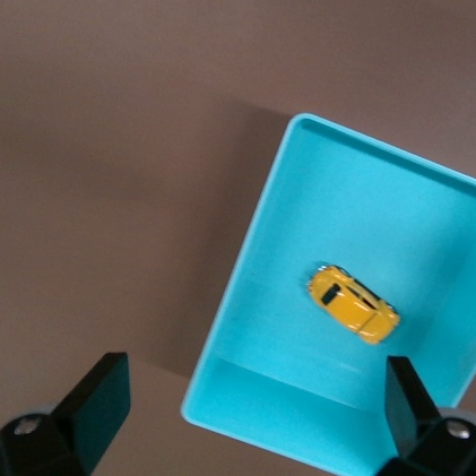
Input: Does the yellow beetle car located at (348, 301) stretch wider than 0.9 inches? Return a boolean.
Output: True
Input: Give me a length estimate for the yellow beetle car located at (348, 301).
Output: 4.0 inches.
Input: Need depth of the yellow beetle car located at (348, 301) from the camera.
Output: 18.1 inches.
Input: What's the z-distance of the smooth turquoise plastic bin located at (449, 247) from the camera?
Output: 18.4 inches.
